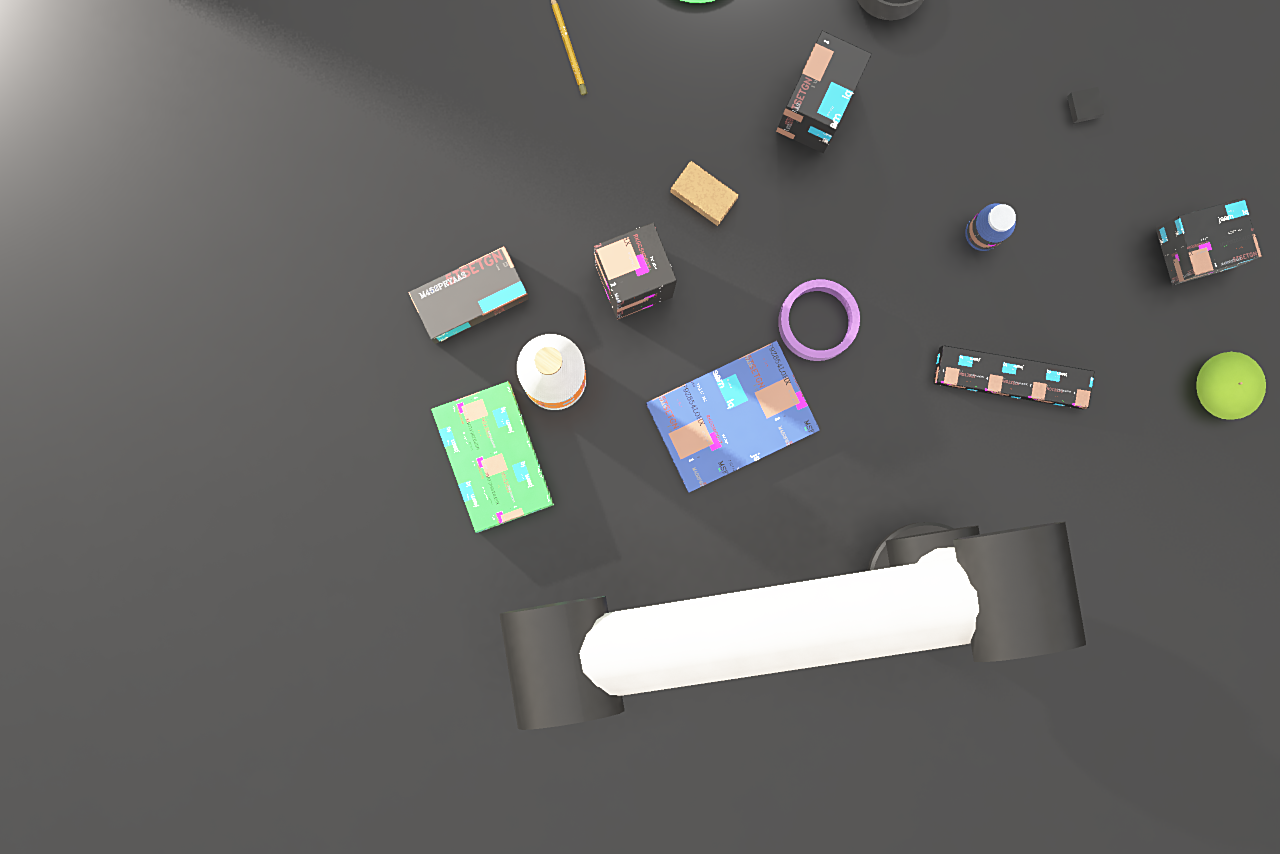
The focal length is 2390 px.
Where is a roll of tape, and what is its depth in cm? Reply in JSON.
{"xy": [842, 297], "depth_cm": 285.0}
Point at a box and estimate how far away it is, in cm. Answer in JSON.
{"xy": [704, 193], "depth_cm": 285.3}
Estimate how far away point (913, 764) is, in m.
2.863
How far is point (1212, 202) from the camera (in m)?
2.898
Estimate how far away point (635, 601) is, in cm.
286.8
